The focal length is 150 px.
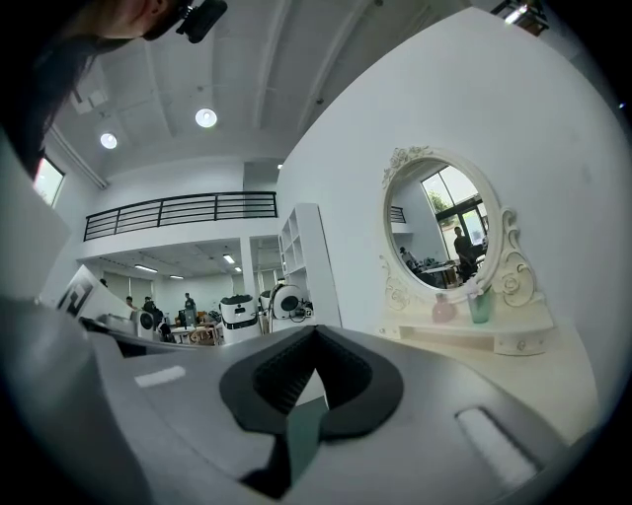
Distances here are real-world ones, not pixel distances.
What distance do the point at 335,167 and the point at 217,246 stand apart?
12.124ft

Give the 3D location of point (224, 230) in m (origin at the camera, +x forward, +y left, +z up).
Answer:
(3.038, 2.059, 0.487)

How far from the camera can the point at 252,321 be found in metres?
2.086

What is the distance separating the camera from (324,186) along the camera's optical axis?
1.331 m

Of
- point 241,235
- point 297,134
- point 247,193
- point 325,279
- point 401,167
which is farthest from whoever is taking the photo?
point 297,134

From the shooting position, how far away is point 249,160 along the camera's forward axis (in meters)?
3.917

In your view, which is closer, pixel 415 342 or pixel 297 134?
pixel 415 342

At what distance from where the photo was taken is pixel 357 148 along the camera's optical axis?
32.90 inches

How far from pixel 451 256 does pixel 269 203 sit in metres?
3.982

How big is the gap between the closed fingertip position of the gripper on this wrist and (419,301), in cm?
68.6

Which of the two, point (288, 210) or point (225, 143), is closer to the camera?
point (288, 210)

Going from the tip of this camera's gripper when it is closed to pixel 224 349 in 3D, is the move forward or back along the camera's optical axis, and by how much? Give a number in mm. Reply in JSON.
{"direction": "back", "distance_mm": 45}

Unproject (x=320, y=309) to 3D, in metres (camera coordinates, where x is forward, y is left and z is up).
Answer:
(1.268, -0.038, -0.508)

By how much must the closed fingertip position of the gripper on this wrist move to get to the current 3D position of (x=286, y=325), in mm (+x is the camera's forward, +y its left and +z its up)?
(1112, 249, -599)

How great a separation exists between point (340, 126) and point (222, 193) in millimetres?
3531

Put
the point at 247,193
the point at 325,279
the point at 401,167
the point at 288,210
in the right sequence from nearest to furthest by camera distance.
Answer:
the point at 401,167 < the point at 325,279 < the point at 288,210 < the point at 247,193

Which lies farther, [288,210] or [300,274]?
[288,210]

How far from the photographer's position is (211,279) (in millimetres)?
5548

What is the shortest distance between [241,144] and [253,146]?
377 millimetres

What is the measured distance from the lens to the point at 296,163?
2026 millimetres

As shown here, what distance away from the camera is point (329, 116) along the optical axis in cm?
109.1

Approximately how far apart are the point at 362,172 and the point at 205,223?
137.01 inches

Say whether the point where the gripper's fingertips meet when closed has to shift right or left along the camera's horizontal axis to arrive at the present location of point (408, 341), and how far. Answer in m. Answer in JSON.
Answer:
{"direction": "right", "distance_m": 0.398}

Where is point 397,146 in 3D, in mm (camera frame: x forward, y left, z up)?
(573, -389, 505)

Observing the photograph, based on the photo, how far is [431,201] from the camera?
52.6 cm

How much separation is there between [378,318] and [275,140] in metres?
5.467

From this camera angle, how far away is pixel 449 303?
0.443 metres
